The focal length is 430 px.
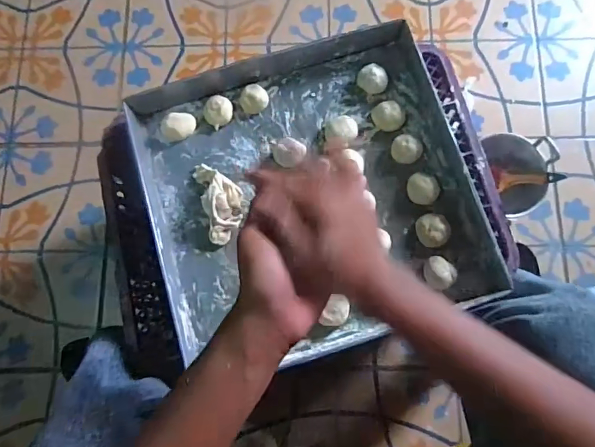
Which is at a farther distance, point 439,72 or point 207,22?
point 207,22

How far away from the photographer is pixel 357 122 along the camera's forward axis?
0.683m

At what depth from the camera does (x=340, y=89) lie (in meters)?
0.697

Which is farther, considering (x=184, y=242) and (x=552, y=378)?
(x=184, y=242)

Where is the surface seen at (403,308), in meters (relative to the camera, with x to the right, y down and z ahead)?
(0.087, 0.069, 0.343)

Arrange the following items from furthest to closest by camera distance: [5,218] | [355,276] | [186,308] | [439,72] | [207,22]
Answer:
[207,22] → [5,218] → [439,72] → [186,308] → [355,276]

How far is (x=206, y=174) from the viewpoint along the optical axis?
666 mm

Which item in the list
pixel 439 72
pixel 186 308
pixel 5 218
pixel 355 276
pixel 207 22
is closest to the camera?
pixel 355 276

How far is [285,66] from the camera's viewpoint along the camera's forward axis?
696 mm

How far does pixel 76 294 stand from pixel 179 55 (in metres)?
0.596

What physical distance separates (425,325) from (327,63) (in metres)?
0.494

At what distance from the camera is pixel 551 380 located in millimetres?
338

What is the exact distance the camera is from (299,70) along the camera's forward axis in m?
0.697

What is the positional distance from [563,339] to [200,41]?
983 mm

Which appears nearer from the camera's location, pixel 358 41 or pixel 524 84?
pixel 358 41

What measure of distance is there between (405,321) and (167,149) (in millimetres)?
490

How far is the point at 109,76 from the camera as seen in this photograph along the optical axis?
1.023 metres

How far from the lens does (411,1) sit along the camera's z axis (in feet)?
3.395

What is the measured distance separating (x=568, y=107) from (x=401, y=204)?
61.7 cm

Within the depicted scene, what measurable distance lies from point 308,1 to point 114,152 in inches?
24.97

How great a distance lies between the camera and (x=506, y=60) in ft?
3.268

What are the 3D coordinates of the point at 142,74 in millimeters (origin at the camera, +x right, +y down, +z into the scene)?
(-366, -352, 1028)

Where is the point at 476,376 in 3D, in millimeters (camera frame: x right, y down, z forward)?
(156, 132, 364)
